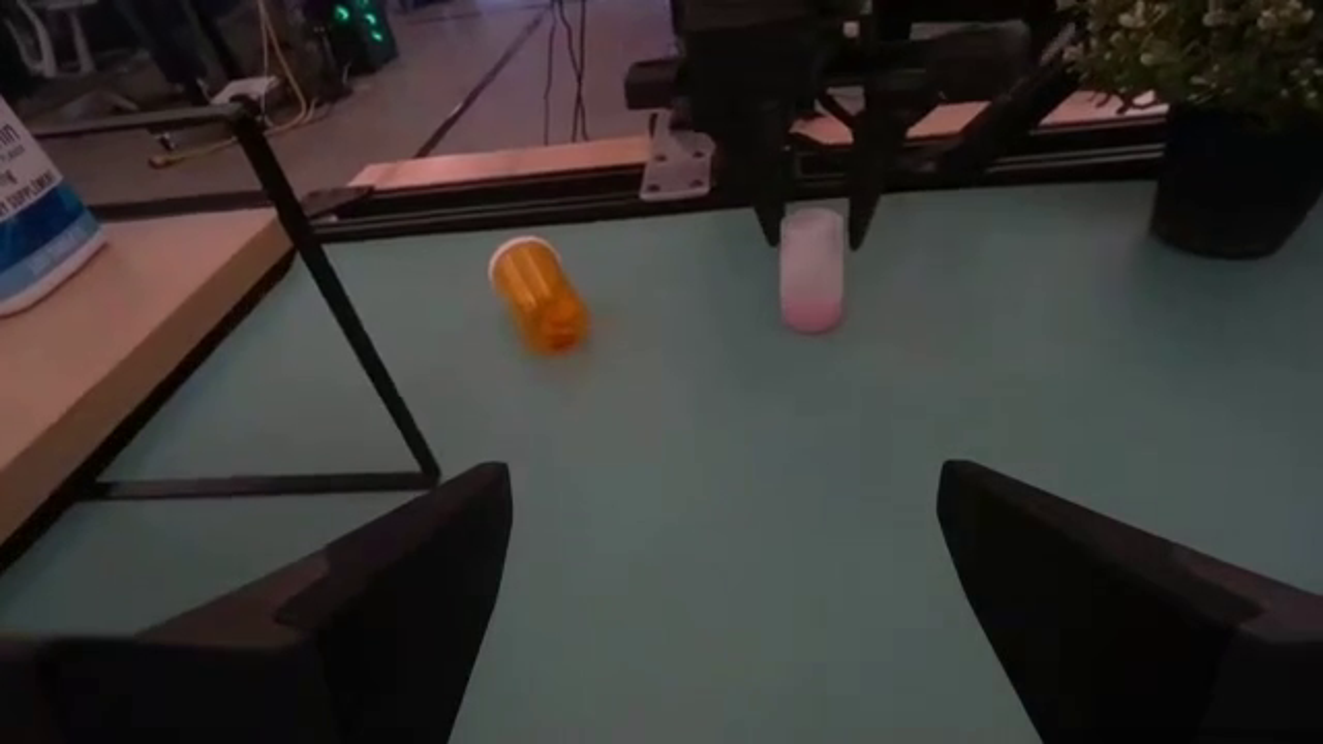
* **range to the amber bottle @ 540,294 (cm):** 37.2
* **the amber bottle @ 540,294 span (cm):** 7.5
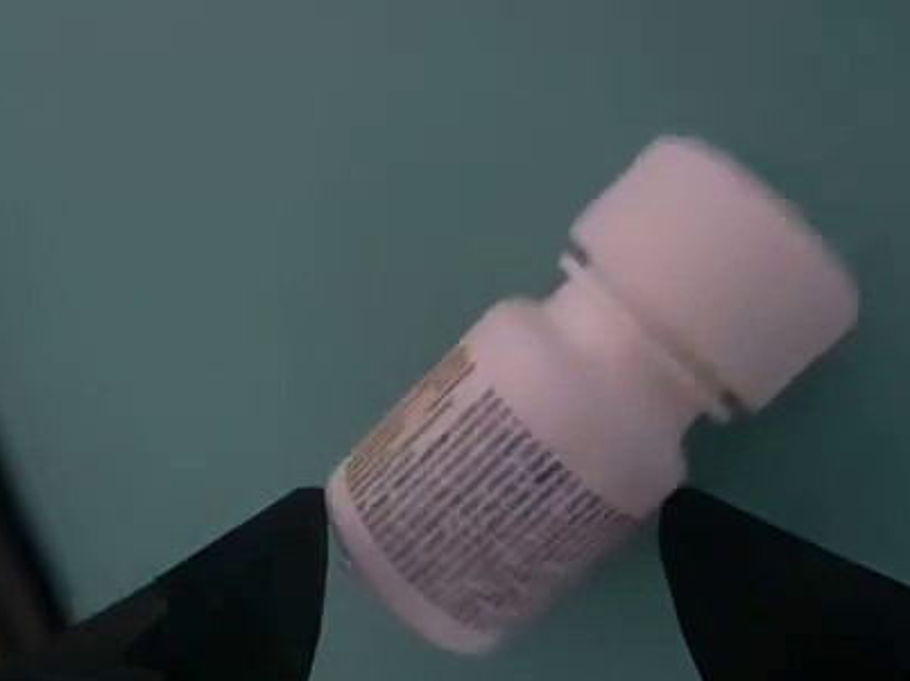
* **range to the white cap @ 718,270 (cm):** 8.0
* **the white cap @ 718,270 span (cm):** 3.2
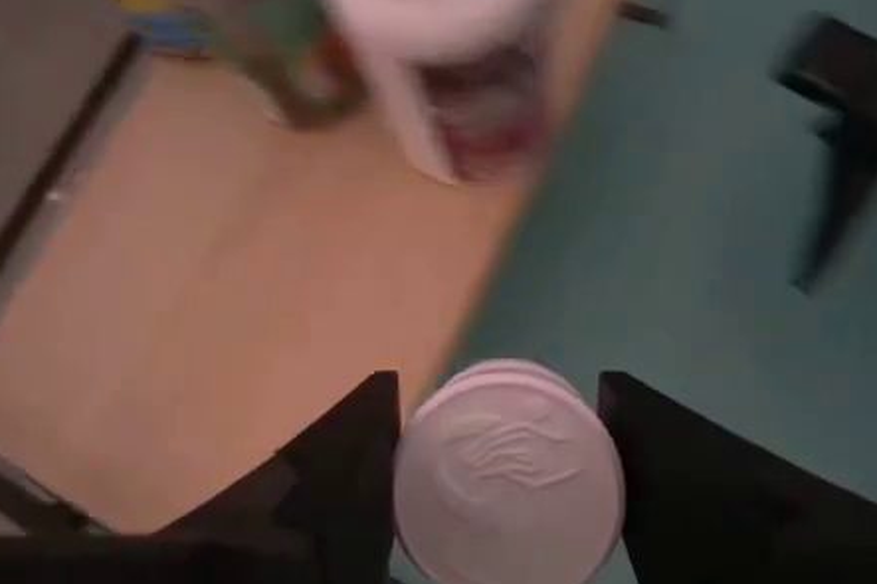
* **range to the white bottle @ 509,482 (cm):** 8.3
